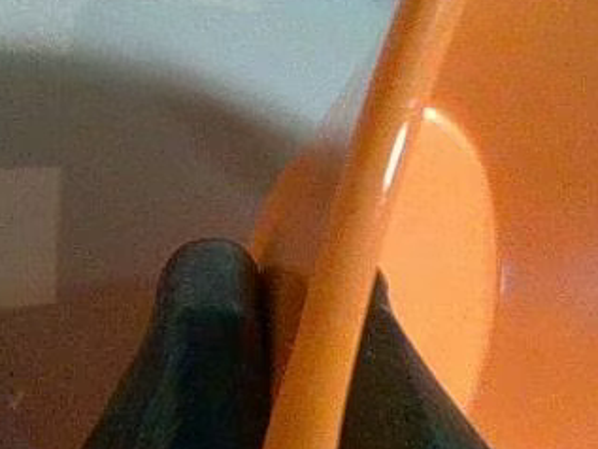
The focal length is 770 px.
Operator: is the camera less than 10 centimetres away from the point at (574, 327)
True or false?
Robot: false
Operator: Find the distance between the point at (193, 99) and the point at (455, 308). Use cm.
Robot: 7.0
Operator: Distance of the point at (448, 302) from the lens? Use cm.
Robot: 16.2
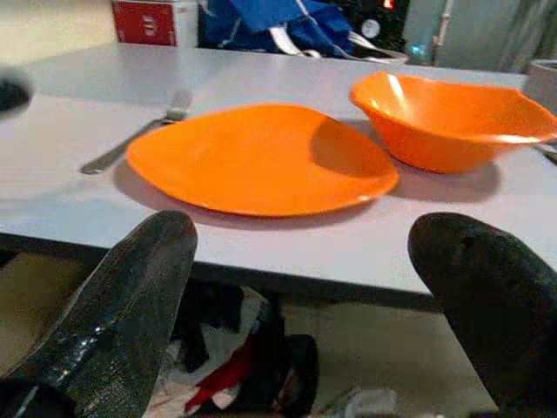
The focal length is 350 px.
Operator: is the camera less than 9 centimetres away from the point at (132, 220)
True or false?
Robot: false
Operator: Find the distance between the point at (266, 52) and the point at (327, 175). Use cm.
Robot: 68.5
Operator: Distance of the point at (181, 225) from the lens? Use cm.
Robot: 9.0
